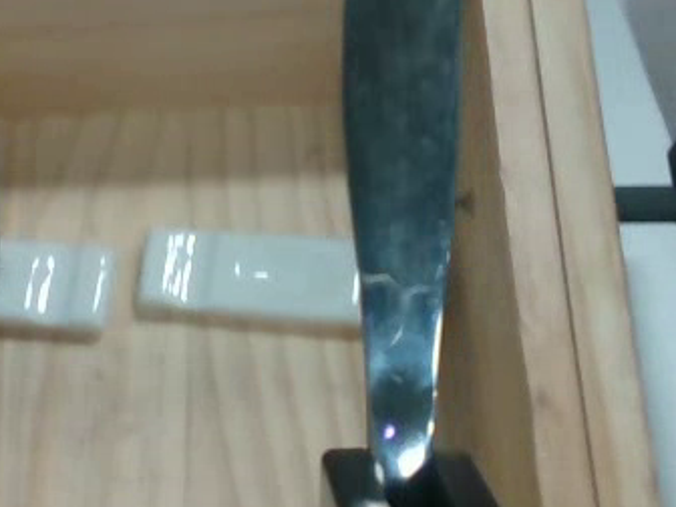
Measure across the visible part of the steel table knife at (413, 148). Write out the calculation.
Actual span ≈ 1.6 cm
Opposite edges: (347, 147), (458, 149)
Apparent span = sqrt((458 - 347)^2 + (149 - 147)^2) = 111 px
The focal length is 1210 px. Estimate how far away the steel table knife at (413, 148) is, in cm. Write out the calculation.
Distance from the camera = focal length * actual span / apparent span = 1210 * 1.6 / 111 = 17.4 cm
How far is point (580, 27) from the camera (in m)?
0.404
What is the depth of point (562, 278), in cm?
37.0
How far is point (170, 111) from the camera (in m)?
0.513
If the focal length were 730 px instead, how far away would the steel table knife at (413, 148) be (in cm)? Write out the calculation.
Distance from the camera = focal length * actual span / apparent span = 730 * 1.6 / 111 = 10.5 cm
